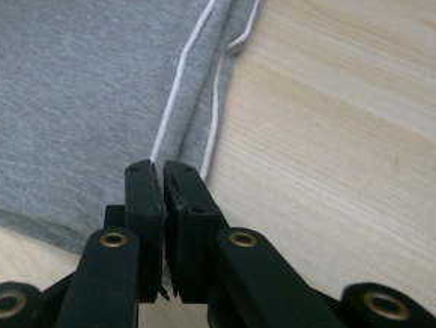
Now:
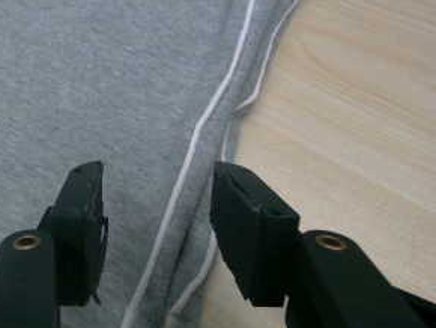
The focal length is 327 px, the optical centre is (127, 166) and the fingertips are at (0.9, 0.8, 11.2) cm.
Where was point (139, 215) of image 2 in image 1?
[138, 141]
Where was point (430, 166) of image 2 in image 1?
[417, 92]
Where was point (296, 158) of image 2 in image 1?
[288, 91]
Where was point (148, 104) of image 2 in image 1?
[145, 45]
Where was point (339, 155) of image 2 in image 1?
[328, 87]
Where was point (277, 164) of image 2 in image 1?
[268, 97]
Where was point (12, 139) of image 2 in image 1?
[21, 84]
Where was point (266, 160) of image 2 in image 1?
[258, 94]
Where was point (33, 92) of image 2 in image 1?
[38, 43]
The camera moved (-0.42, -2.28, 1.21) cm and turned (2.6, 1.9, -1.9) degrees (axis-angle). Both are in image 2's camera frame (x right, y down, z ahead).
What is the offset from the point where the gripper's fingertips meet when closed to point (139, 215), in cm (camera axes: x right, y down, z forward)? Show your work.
Same point in image 1: (138, 141)
Lens distortion: small
With the camera's turn undone = (138, 141) rotated by (-2.6, -1.9, 1.9) degrees = (128, 156)
Disparity in y = 156 - 215 = -59 px
Pixels from centre = 156 - 166 = -10 px
Depth = (focal length * move down - pixels from centre * move ahead) / disparity = (327 * (-2.28) - (-10) * 1.21) / (-59) = (-745.56 - (-12.1)) / (-59) = -733.46 / (-59) = 12.4 cm
Right of the camera = (x - centre x) * depth / focal length = (139 - 127) * 12.4 / 327 = 0.5 cm
Down from the camera = (y - centre y) * depth / focal length = (215 - 166) * 12.4 / 327 = 1.9 cm
From the fingertips = (right, down, depth) - fingertips = (0.5, 1.9, 12.4) - (0.9, 0.8, 11.2) = (-0.4, 1.1, 1.2) cm
Between the fingers? maybe
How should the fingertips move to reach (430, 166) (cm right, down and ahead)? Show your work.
Same point in image 1: (417, 92)
Lens distortion: small
With the camera's turn undone = (417, 92) rotated by (-2.6, -1.9, 1.9) degrees = (398, 118)
Disparity in y = 118 - 166 = -48 px
Pixels from centre = 118 - 166 = -48 px
Depth = (focal length * move down - pixels from centre * move ahead) / disparity = (327 * (-2.28) - (-48) * 1.21) / (-48) = (-745.56 - (-58.08)) / (-48) = -687.48 / (-48) = 14.3 cm
Right of the camera = (x - centre x) * depth / focal length = (430 - 127) * 14.3 / 327 = 13.3 cm
Down from the camera = (y - centre y) * depth / focal length = (166 - 166) * 14.3 / 327 = 0.0 cm
From the fingertips = (right, down, depth) - fingertips = (13.3, 0.0, 14.3) - (0.9, 0.8, 11.2) = (12.4, -0.8, 3.1) cm
Between the fingers? no
